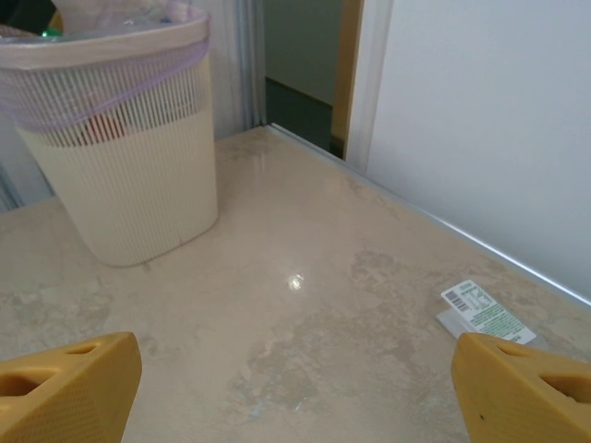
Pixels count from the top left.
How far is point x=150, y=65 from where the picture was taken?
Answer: around 371 millimeters
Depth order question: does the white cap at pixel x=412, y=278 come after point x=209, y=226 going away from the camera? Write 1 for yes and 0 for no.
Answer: no white cap in this image
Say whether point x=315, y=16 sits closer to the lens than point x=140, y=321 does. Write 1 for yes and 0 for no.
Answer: 0
